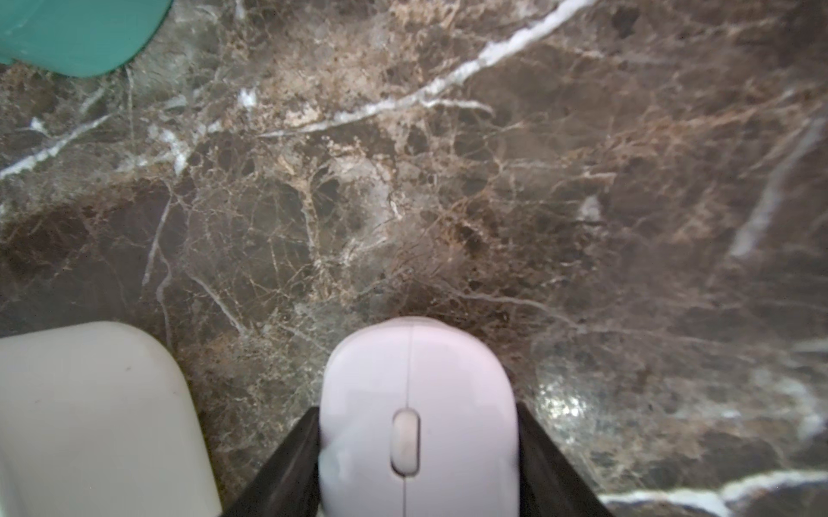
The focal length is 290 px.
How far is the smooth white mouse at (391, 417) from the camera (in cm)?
7.9
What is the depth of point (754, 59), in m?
0.087
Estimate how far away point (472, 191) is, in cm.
10.7
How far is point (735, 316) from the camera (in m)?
0.094
